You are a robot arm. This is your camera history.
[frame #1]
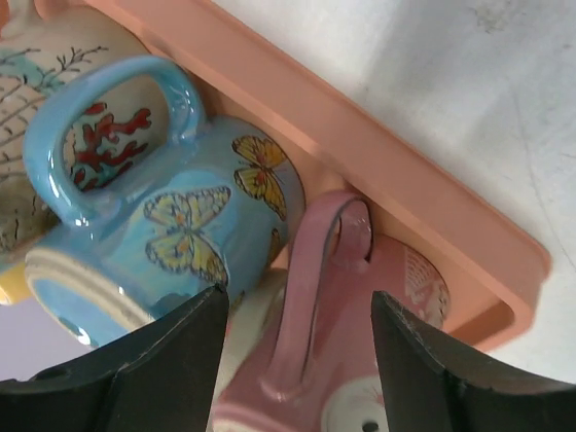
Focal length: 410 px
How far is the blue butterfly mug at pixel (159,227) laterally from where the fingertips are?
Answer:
0.054 m to the left
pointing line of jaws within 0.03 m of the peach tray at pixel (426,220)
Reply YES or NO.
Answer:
NO
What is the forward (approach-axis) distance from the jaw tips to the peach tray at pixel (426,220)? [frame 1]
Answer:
approx. 0.045 m
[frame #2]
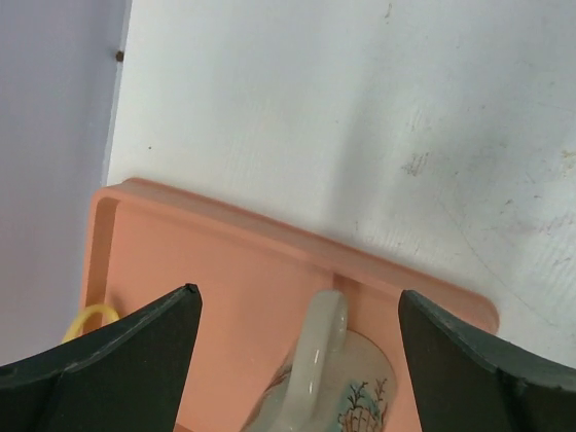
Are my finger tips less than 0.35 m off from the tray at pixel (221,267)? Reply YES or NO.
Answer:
YES
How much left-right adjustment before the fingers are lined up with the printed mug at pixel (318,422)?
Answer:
0.009 m to the right
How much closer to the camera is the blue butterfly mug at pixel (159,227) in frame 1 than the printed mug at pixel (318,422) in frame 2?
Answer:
0.059 m
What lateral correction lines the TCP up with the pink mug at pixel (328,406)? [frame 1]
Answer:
0.012 m to the right
